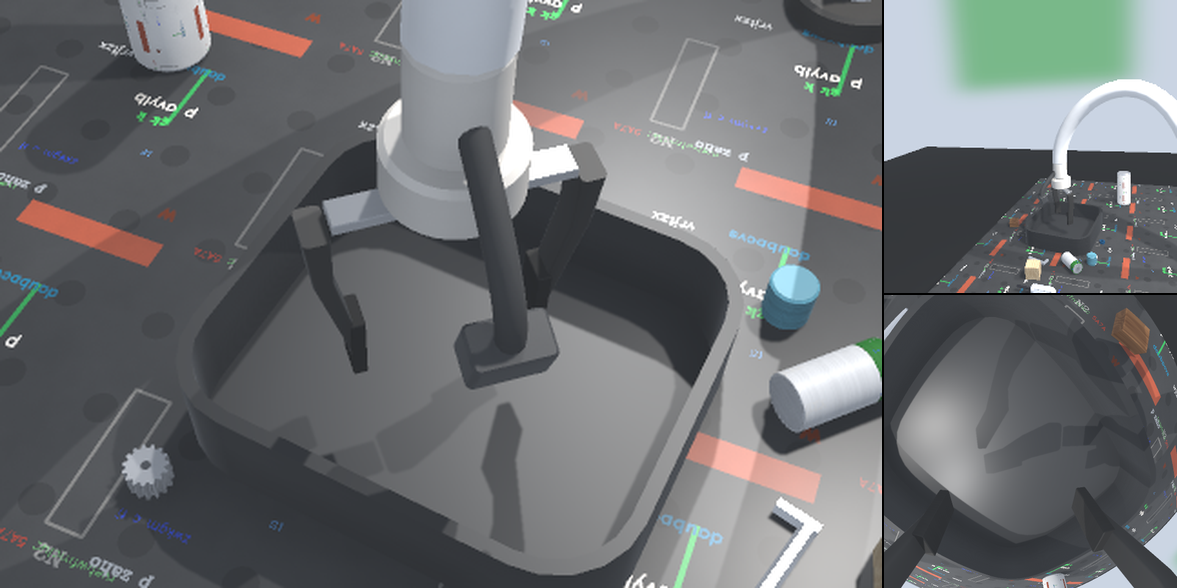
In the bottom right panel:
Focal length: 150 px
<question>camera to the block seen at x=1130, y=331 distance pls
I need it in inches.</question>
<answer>about 3.6 in</answer>
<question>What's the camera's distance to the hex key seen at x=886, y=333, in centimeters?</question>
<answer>about 6.9 cm</answer>
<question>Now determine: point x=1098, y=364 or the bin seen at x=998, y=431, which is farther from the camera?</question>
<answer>the bin seen at x=998, y=431</answer>
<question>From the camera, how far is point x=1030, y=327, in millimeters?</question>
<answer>about 88 mm</answer>
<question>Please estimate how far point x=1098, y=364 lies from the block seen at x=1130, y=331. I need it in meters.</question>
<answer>about 0.088 m</answer>
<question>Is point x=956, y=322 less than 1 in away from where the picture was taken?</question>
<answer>no</answer>
